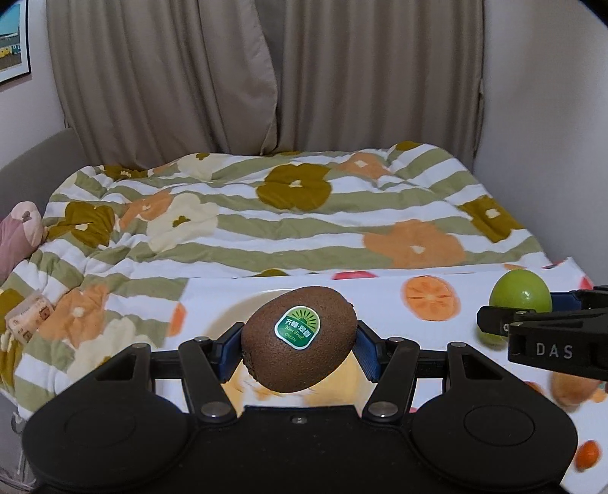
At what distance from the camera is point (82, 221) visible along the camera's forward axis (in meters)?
0.805

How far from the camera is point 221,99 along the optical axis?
3.355ft

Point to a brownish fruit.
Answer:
(574,387)

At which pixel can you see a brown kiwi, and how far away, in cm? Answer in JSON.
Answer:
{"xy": [299, 344], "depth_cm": 11.9}

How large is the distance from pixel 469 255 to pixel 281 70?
997 mm

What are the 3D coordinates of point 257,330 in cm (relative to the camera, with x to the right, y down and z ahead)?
(-1.9, 3.0, 12.6)

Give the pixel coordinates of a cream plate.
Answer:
(232, 315)

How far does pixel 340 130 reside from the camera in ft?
4.068

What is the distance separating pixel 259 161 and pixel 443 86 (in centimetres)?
96.6

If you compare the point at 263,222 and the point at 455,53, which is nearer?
the point at 263,222

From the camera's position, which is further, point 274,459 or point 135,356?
point 135,356

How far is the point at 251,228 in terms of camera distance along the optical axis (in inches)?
31.64

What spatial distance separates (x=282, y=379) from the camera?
12.0cm

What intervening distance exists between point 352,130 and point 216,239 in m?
0.875

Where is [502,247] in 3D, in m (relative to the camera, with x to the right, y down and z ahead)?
(0.602, -0.048, 0.683)

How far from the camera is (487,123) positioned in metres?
1.038

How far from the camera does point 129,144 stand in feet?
3.860

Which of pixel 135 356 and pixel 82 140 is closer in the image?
pixel 135 356

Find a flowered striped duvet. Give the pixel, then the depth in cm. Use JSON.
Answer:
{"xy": [304, 213], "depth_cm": 86.2}

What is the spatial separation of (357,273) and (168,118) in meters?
1.183

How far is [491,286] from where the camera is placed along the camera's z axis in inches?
14.50
